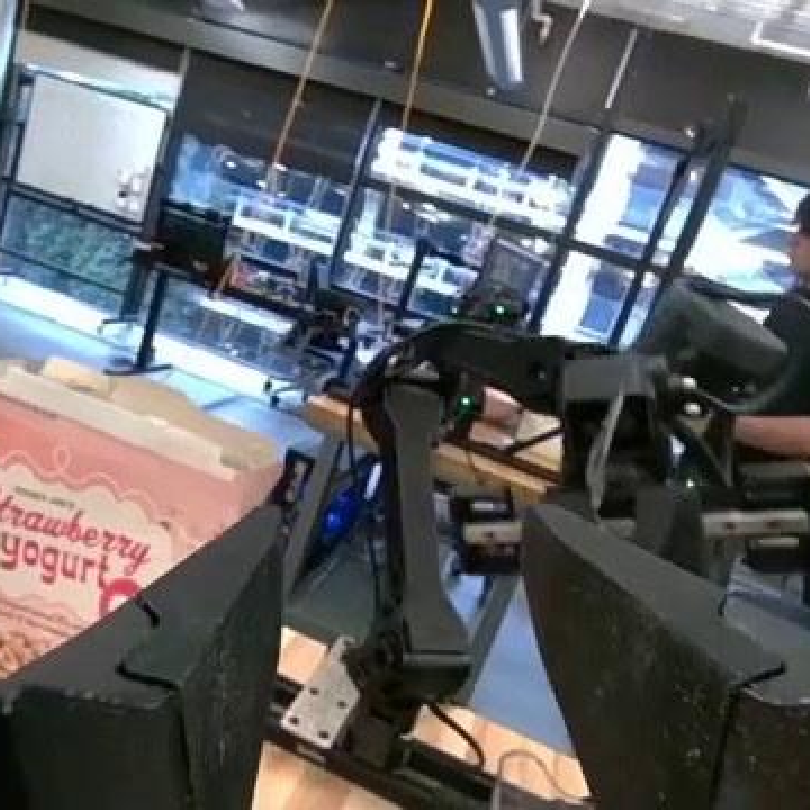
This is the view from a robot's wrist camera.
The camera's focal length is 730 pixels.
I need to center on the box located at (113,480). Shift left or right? Left
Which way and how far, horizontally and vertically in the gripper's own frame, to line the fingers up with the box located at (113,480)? Left by 15.2 cm, down by 14.1 cm
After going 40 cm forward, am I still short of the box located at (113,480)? No
